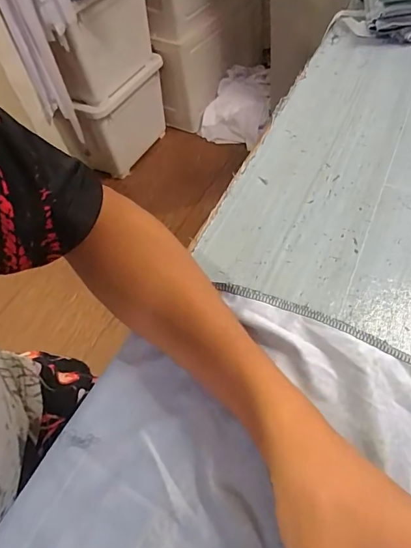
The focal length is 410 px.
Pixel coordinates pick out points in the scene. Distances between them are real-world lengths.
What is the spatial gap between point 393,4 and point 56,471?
2.137 ft

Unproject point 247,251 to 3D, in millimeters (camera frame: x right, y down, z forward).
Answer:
(39, -21, 354)

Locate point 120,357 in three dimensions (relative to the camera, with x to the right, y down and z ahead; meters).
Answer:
(-0.058, 0.059, 0.306)

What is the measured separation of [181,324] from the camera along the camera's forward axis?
0.849ft

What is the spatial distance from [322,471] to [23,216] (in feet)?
0.743

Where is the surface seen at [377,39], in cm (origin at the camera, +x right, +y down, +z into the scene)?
(25.4, -34.5, 55.7)

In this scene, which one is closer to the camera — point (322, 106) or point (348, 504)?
point (348, 504)

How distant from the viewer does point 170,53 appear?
143.3cm

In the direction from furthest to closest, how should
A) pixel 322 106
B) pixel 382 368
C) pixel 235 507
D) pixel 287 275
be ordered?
pixel 322 106, pixel 287 275, pixel 382 368, pixel 235 507

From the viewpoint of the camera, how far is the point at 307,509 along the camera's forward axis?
0.588 feet

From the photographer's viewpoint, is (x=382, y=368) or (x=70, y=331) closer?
(x=382, y=368)

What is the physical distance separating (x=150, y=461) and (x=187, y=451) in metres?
0.023

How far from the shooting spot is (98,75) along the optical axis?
1.202 meters

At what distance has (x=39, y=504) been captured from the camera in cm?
26.3

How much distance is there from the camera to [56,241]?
1.013 ft

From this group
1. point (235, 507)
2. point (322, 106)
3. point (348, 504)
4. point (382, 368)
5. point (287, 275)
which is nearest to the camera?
point (348, 504)

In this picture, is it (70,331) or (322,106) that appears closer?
(322,106)

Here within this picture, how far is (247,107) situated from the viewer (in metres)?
1.593

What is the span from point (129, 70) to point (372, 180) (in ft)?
4.008

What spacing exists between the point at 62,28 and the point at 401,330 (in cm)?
102.9

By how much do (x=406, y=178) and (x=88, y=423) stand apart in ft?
1.151

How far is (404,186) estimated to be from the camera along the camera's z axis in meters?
0.376

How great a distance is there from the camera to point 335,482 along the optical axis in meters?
0.180
